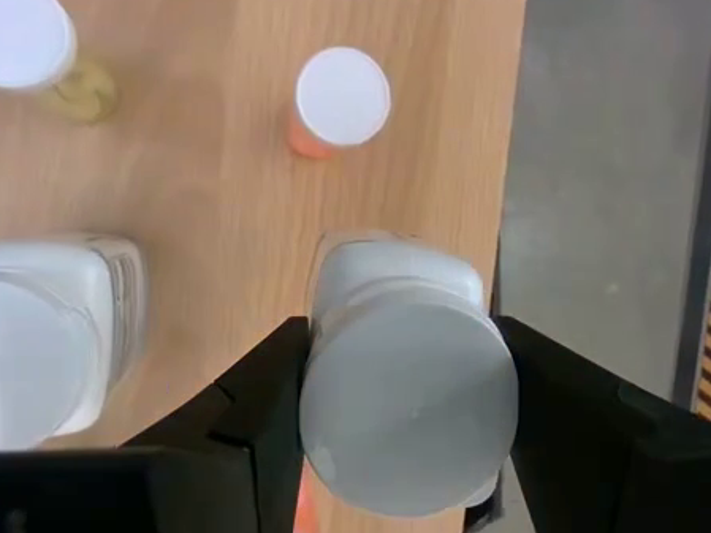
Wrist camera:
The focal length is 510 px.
[request] Could you work out the distance between point (667,81) and point (415,347)?
(a) 433 cm
(b) 269 cm
(c) 167 cm
[reply] c
[request] Could you estimate how far point (650,122) is from the camera?
(a) 551 cm
(b) 278 cm
(c) 1093 cm
(d) 140 cm
[reply] d
[request] From this vantage point, how far off is point (680,353)?
(a) 70 cm
(b) 148 cm
(c) 33 cm
[reply] b
